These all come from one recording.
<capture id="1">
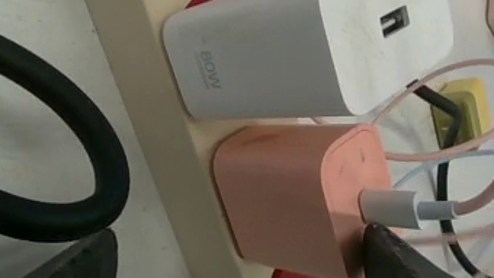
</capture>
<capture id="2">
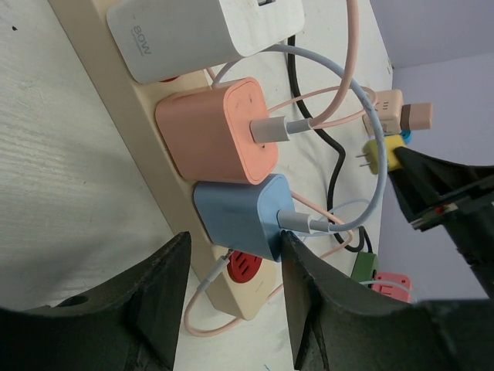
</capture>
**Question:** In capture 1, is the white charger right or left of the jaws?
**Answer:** right

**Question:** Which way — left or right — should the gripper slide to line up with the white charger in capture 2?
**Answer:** left

